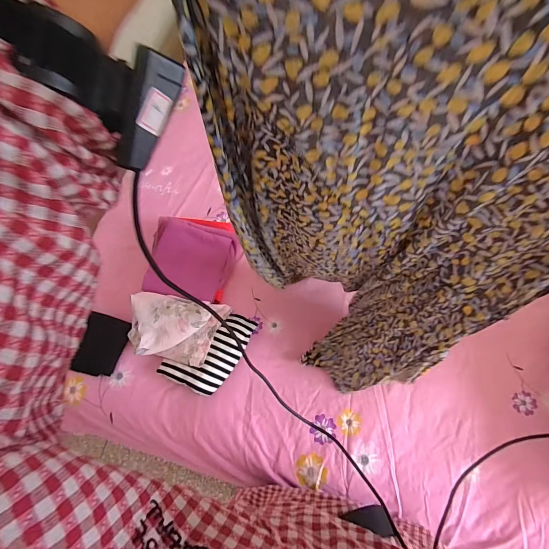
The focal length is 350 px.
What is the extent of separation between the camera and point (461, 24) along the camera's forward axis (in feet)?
0.80

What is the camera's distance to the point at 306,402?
780mm

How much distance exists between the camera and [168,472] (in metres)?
1.23

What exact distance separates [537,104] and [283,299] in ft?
2.23

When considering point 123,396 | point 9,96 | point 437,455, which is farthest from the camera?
point 123,396

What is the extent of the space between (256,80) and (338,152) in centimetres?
10.9

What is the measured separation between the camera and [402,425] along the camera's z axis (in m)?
0.74

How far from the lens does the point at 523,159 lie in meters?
0.32

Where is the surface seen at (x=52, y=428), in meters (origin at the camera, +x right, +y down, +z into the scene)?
(-0.140, 0.097, 0.219)

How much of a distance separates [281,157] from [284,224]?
0.538ft

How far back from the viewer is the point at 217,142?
386mm

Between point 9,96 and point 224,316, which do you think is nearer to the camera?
point 9,96

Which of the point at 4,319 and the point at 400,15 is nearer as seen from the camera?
the point at 4,319

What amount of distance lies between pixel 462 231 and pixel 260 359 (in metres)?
0.53

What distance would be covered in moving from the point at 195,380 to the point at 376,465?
42.4cm

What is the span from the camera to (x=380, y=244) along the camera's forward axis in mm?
506

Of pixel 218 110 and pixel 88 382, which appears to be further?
pixel 88 382

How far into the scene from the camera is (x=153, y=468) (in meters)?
1.25

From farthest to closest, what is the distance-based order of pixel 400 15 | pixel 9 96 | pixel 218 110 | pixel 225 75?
pixel 218 110 → pixel 225 75 → pixel 400 15 → pixel 9 96

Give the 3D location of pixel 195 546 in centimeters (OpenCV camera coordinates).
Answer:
(-4.4, 15.0, 19.4)

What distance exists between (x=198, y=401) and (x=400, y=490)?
46.2 cm

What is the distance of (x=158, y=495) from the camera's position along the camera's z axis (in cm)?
20.4

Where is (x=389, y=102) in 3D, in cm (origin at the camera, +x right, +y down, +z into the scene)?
(10.1, -15.0, 30.4)
